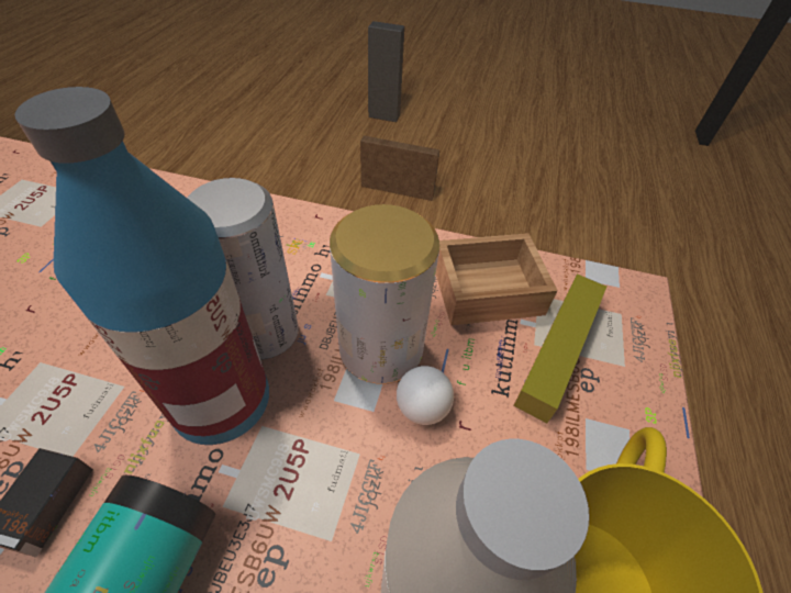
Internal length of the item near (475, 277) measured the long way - 2.8 in
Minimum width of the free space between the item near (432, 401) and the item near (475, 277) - 2.4 in
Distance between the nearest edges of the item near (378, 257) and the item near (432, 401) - 0.2 in
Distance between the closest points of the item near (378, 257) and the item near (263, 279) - 1.4 in
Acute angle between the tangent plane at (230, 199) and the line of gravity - 90°
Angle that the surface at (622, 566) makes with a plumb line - 90°
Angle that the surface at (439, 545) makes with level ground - 64°
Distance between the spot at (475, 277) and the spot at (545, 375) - 4.6 in
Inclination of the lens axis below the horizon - 50°
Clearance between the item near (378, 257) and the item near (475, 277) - 1.2 in
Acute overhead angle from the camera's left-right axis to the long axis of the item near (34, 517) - 78°
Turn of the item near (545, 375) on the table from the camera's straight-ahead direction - 28°
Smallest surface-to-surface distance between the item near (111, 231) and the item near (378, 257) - 2.2 in
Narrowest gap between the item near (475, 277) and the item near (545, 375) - 0.3 in
